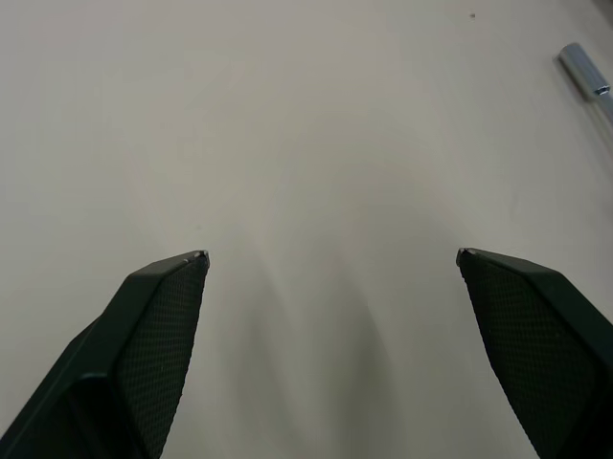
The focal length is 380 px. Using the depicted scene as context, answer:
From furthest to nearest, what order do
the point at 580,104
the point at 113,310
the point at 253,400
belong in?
1. the point at 580,104
2. the point at 253,400
3. the point at 113,310

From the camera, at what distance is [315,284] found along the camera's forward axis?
0.139 meters

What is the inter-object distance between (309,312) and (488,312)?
0.211 ft

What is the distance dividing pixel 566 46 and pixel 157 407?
0.794 ft

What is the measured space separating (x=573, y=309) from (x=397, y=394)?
7.2 cm

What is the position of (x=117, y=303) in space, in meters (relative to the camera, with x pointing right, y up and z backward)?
(-0.033, -0.013, -0.067)

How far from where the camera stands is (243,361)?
0.126 meters

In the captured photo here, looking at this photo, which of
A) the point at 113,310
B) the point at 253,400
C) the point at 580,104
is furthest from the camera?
the point at 580,104

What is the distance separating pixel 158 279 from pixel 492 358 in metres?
0.074

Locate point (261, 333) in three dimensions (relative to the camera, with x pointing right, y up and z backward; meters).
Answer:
(-0.015, -0.036, -0.131)

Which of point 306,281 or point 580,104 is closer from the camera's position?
point 306,281

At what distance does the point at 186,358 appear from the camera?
0.084 metres

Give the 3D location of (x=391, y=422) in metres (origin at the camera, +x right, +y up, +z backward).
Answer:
(0.027, -0.060, -0.118)

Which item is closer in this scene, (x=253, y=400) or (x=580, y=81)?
(x=253, y=400)

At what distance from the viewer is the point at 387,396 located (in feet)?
0.400

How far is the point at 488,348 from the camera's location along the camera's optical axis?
0.087 meters

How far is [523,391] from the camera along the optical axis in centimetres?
7.3

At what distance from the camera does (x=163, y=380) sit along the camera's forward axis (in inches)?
2.79

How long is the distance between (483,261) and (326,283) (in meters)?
0.063

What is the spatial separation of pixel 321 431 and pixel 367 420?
0.59 inches

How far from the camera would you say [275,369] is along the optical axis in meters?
0.126

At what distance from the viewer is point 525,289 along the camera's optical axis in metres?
0.071

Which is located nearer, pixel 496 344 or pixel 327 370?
pixel 496 344
